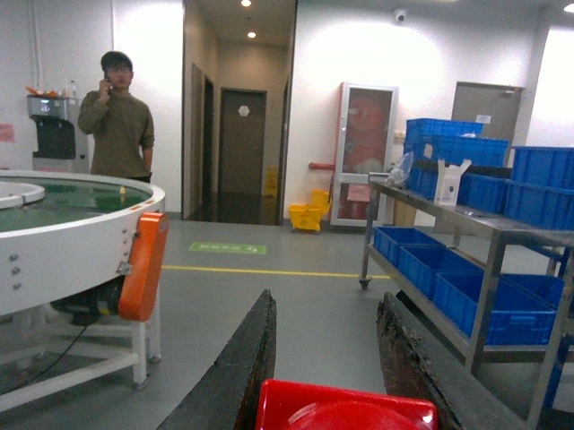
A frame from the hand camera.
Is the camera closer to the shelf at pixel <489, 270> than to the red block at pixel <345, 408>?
no
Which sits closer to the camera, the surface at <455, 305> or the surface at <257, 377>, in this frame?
the surface at <257, 377>
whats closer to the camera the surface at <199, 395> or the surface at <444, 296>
the surface at <199, 395>
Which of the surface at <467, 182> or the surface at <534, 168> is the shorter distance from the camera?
the surface at <534, 168>
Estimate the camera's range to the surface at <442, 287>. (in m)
about 1.79 meters
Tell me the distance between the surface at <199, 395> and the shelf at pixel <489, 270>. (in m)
about 1.52 meters
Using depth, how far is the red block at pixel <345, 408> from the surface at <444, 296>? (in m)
about 1.90 meters
